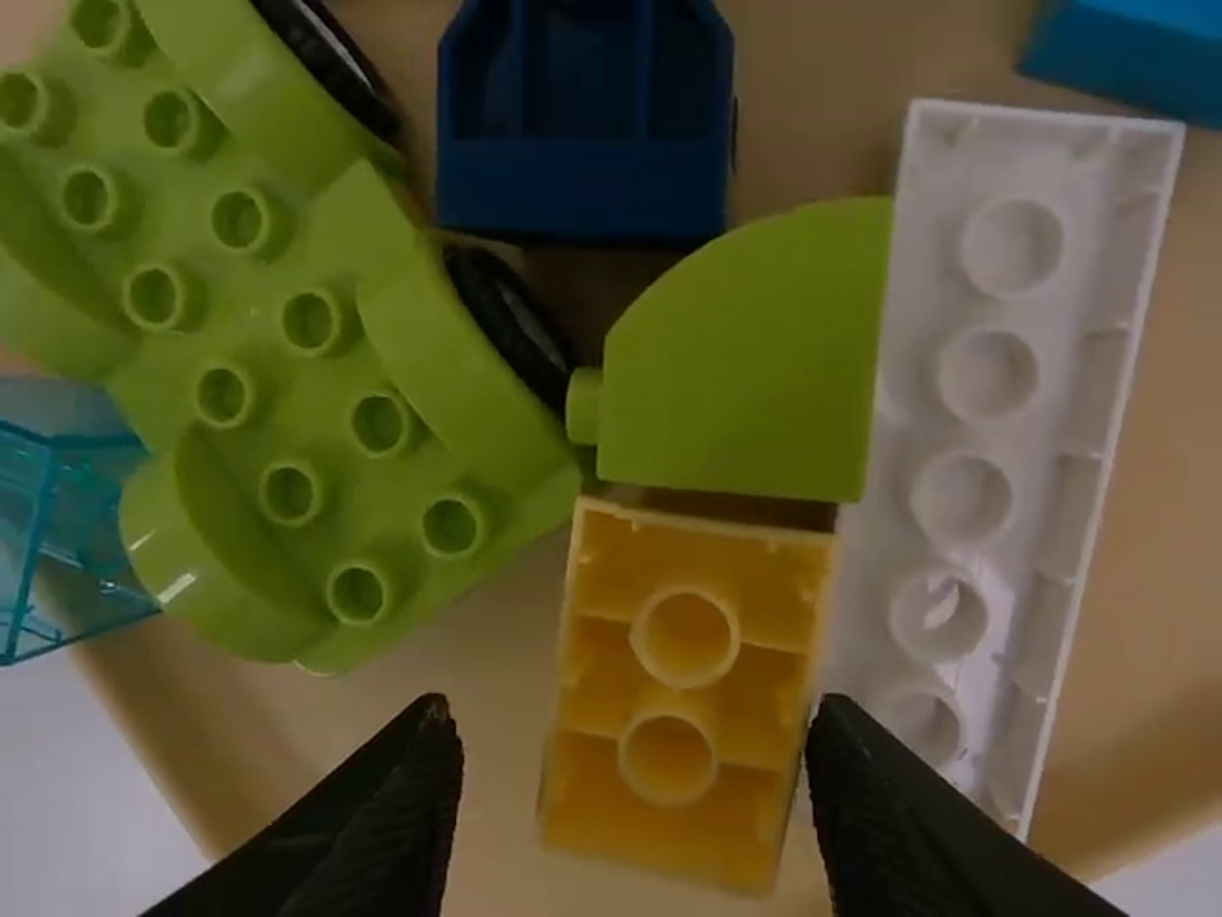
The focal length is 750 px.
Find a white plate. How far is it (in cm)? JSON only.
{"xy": [995, 461], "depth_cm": 9.8}
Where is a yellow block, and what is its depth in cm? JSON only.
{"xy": [688, 698], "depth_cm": 8.1}
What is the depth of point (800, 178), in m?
0.111
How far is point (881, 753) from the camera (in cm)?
7.5
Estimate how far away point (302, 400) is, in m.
0.095
